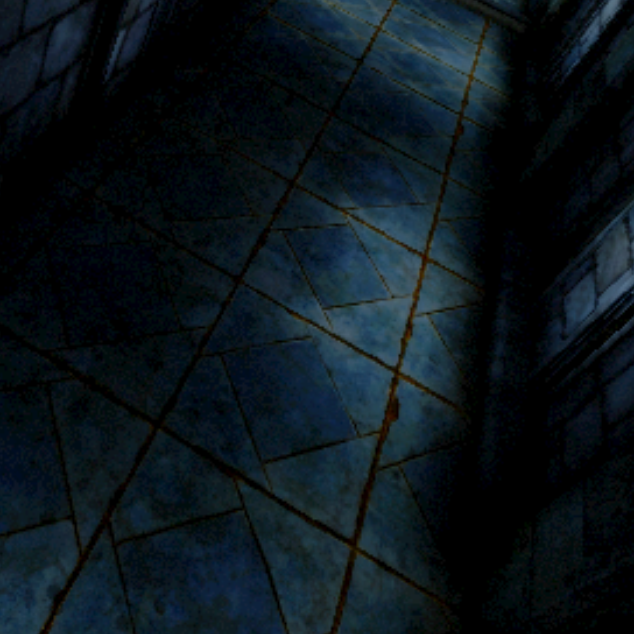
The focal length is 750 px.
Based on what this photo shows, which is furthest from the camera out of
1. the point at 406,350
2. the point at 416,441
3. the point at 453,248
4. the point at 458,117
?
the point at 458,117

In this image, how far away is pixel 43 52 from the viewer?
334cm

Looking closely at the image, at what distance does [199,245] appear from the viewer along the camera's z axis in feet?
14.8

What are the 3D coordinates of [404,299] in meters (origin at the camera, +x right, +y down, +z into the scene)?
(0.54, -0.14, 5.04)

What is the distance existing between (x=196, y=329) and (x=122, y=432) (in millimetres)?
764

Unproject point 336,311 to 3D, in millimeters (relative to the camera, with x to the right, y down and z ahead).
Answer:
(99, -59, 4694)

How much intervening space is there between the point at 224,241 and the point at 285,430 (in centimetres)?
126

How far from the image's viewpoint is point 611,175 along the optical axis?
517 cm

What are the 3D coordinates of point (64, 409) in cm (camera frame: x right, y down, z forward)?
(-118, 42, 349)

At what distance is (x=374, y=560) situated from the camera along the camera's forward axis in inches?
150

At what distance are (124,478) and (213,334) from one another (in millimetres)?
980

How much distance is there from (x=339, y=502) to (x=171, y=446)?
86 cm

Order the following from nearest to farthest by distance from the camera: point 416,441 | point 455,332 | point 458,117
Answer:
point 416,441, point 455,332, point 458,117

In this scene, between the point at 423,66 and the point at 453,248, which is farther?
the point at 423,66

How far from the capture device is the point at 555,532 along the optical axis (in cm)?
349

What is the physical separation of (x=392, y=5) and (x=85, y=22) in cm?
532

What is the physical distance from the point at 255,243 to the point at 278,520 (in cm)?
173

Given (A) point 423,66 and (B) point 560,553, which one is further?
(A) point 423,66

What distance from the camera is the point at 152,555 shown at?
3.32 metres

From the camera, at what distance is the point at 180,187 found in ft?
15.6

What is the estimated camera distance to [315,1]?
24.2 ft

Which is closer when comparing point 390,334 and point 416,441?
point 416,441

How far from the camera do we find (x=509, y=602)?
3578 millimetres
